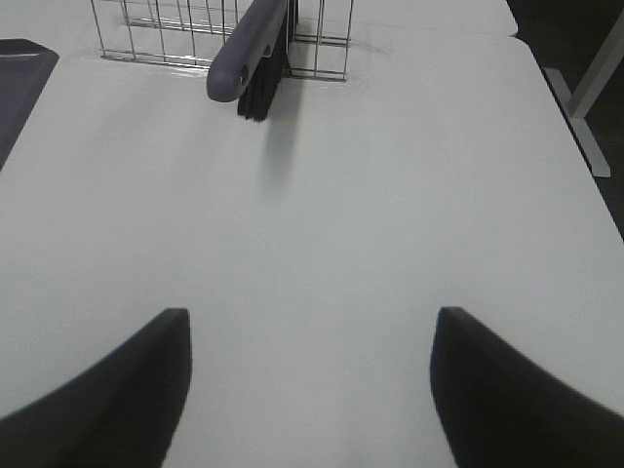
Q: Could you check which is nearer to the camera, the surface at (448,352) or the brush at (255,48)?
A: surface at (448,352)
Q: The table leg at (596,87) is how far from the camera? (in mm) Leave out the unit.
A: 1638
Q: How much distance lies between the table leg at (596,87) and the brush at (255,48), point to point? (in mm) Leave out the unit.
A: 1618
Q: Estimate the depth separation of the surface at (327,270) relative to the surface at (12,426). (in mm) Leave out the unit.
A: 350
